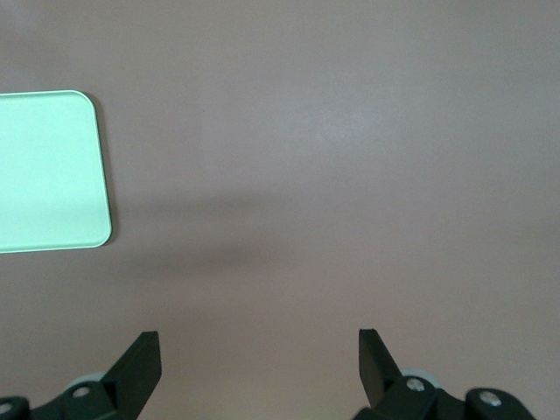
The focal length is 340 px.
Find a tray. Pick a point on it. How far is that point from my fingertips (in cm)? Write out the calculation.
Where the fingertips would meet: pixel (259, 334), depth ~ 16.4 cm
Tray: pixel (53, 192), depth ~ 58.1 cm
Ahead = object depth - fingertip depth = 58.1 - 16.4 = 41.7 cm
Right of the fingertips ~ -38.4 cm
Down from the fingertips ~ -9.3 cm
Total distance = sqrt(ahead**2 + right**2 + down**2) = sqrt(41.7**2 + (-38.4)**2 + (-9.3)**2) = 57.4 cm
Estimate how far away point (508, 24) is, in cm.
55.1
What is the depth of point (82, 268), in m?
0.61
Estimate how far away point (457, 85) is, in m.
0.57
